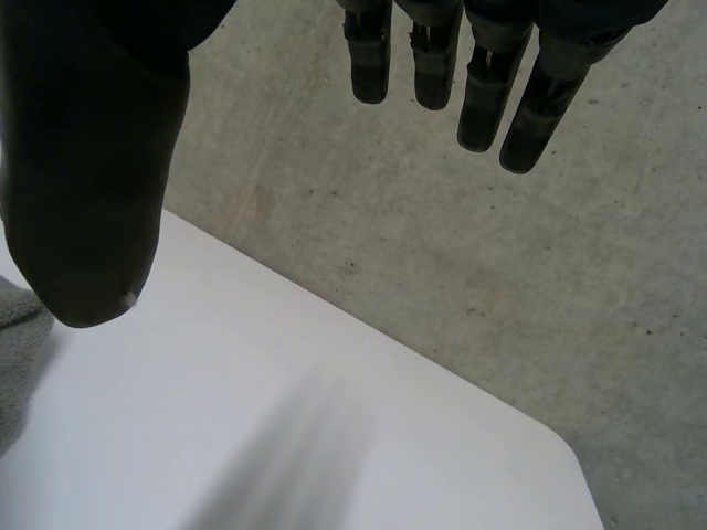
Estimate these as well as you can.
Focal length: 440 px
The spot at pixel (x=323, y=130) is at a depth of 675 millimeters.
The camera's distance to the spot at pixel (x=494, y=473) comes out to 523 millimeters.
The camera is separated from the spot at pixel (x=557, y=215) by 623 millimeters.
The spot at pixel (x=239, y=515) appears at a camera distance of 336 millimeters.
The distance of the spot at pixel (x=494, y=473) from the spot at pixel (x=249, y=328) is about 351 millimeters.
